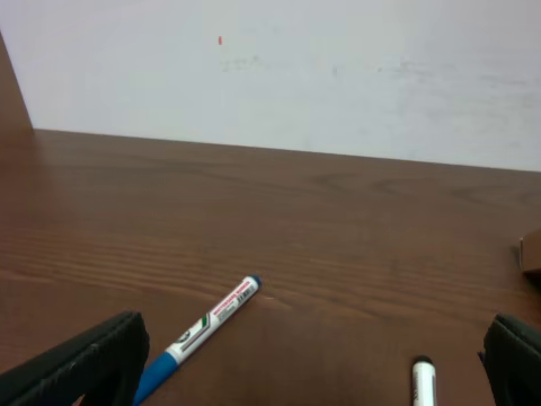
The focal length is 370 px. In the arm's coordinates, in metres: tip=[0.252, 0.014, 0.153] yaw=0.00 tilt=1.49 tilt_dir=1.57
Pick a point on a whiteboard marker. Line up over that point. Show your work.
Whiteboard marker: at (424, 368)
Spot straight below the gripper: below the picture
Error right in the picture ≈ 0.089 m
Error up in the picture ≈ 0.099 m
Picture right, in the arm's axes = (cos(yaw), sin(yaw)) = (cos(0.00), sin(0.00)) = (1.000, 0.000)
Picture up, in the arm's axes = (-sin(yaw), cos(yaw)) = (0.000, 1.000)
Move = error right × picture right + error up × picture up = 0.089 × (1.000, 0.000) + 0.099 × (0.000, 1.000) = (0.089, 0.099) m
New position = tip + move = (0.252, 0.014) + (0.089, 0.099) = (0.341, 0.113) m
Distance to move = √(0.089² + 0.099²) = 0.133 m
Lined up to begin with (within 0.02 m)? 0.133 ≥ 0.02, so no
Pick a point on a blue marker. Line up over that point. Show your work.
Blue marker: at (191, 340)
Spot straight below the gripper: below the picture
Error right in the picture ≈ -0.083 m
Error up in the picture ≈ 0.118 m
Picture right, in the arm's axes = (cos(yaw), sin(yaw)) = (cos(0.00), sin(0.00)) = (1.000, 0.000)
Picture up, in the arm's axes = (-sin(yaw), cos(yaw)) = (0.000, 1.000)
Move = error right × picture right + error up × picture up = -0.083 × (1.000, 0.000) + 0.118 × (0.000, 1.000) = (-0.083, 0.118) m
New position = tip + move = (0.252, 0.014) + (-0.083, 0.118) = (0.169, 0.132) m
Distance to move = √((-0.083)² + 0.118²) = 0.144 m
Lined up to begin with (within 0.02 m)? 0.144 ≥ 0.02, so no
